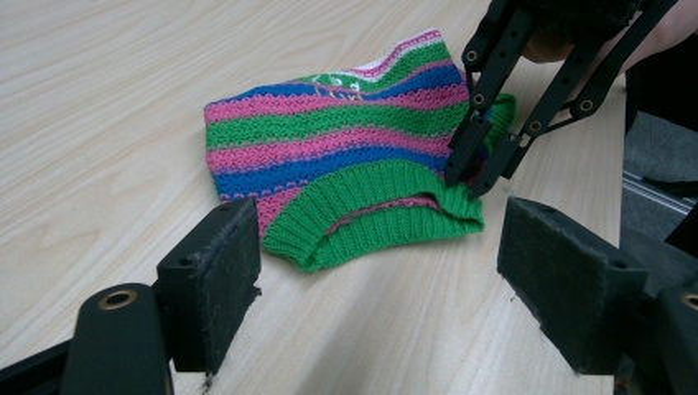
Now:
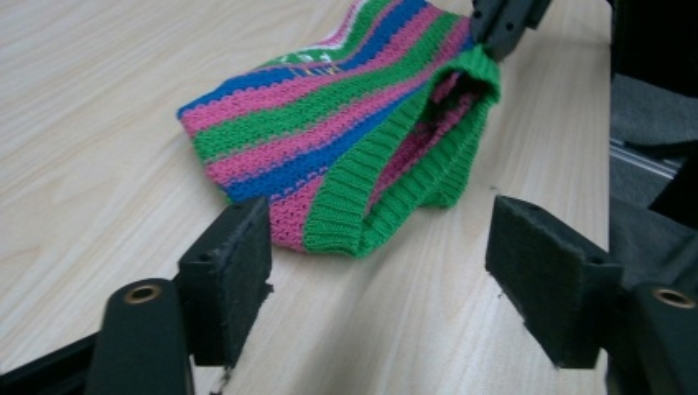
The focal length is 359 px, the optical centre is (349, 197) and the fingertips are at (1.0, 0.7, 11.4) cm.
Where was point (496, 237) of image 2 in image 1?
[509, 239]
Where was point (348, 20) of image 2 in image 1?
[390, 59]
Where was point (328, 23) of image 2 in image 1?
[359, 50]
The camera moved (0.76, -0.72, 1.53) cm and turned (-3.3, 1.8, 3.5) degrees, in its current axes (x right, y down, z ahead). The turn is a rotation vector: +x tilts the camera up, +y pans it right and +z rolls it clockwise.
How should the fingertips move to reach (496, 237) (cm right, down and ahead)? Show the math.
In image 1: (509, 239)
Lens distortion: small
Without the rotation = (509, 239) rotated by (3.3, -1.8, -3.5) degrees = (497, 208)
Shift in y = 208 - 237 = -29 px
Pixels from centre = 208 - 197 = 11 px
Depth = (focal length * move down - pixels from centre * move ahead) / shift = (359 * (-0.72) - 11 * 1.53) / (-29) = (-258.48 - 16.83) / (-29) = -275.31 / (-29) = 9.5 cm
Right of the camera = (x - centre x) * depth / focal length = (496 - 349) * 9.5 / 359 = 3.9 cm
Down from the camera = (y - centre y) * depth / focal length = (237 - 197) * 9.5 / 359 = 1.1 cm
From the fingertips = (right, down, depth) - fingertips = (3.9, 1.1, 9.5) - (1.0, 0.7, 11.4) = (2.9, 0.4, -1.9) cm
Would closing now pinch that exact spot? maybe
